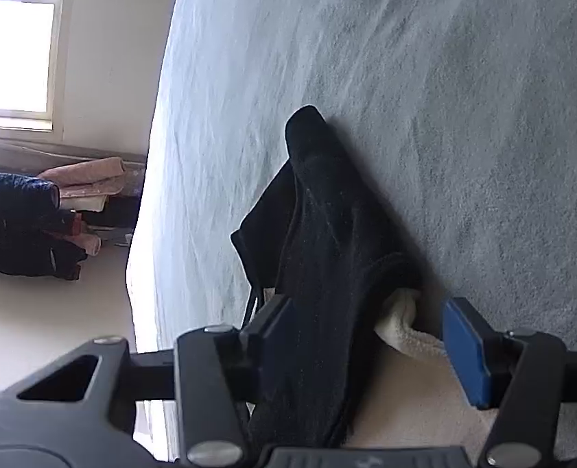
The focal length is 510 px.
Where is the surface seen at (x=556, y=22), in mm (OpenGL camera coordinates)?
(94, 75, -152)

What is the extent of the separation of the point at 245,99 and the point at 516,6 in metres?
0.390

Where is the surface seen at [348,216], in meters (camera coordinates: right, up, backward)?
(0.034, 0.010, -0.284)

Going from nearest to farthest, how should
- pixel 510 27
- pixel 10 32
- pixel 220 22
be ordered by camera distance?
pixel 510 27, pixel 220 22, pixel 10 32

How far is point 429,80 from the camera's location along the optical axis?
228 mm

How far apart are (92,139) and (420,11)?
2.719m

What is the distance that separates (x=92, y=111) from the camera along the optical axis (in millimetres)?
2567

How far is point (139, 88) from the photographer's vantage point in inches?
100.18

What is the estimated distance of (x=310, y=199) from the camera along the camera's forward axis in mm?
330

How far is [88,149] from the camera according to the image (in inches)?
105.73

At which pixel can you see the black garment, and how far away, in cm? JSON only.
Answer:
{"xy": [327, 251], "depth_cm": 31.2}

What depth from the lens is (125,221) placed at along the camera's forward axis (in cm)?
281.1

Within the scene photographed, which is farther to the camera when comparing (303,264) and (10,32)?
(10,32)

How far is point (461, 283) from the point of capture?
206 millimetres

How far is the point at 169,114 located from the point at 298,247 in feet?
3.044

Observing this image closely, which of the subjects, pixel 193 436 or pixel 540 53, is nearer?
pixel 193 436

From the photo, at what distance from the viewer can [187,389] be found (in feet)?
0.257

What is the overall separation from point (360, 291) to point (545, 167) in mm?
110
